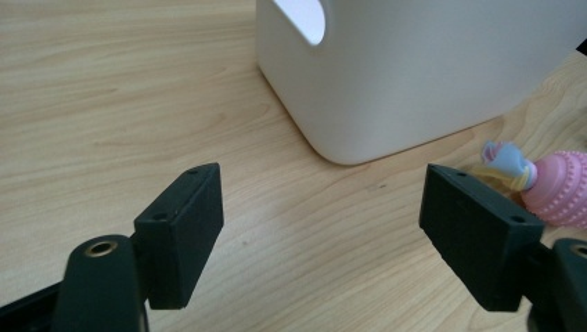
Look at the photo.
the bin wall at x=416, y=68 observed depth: 17.1 centimeters
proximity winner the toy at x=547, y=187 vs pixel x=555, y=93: the toy at x=547, y=187
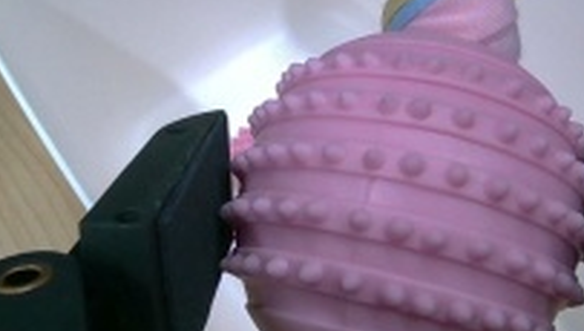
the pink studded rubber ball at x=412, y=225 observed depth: 7.5 centimeters
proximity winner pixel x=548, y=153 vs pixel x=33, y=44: pixel x=548, y=153
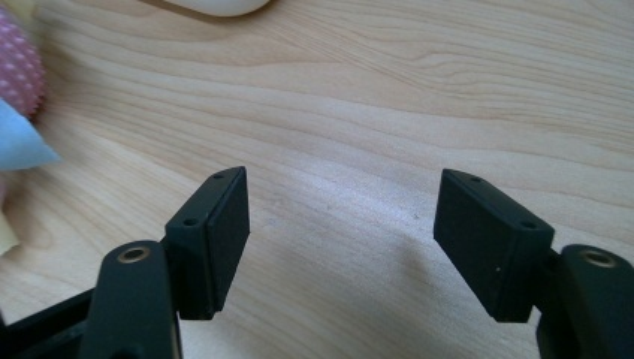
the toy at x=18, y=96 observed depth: 13.4 centimeters
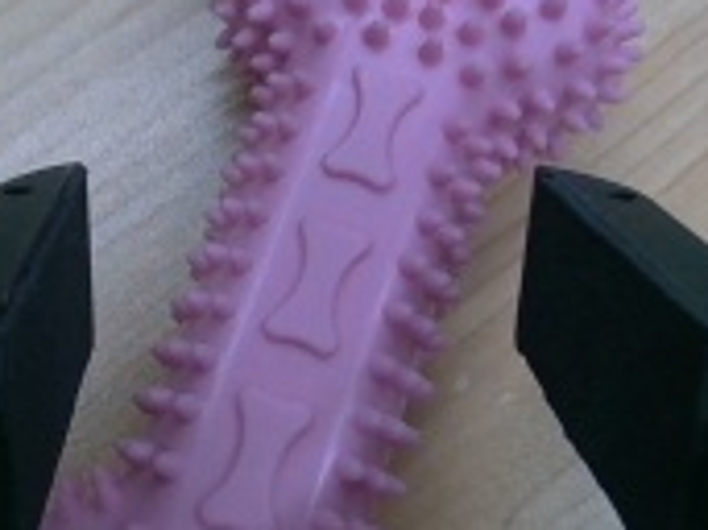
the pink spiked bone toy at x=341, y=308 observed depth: 8.7 centimeters
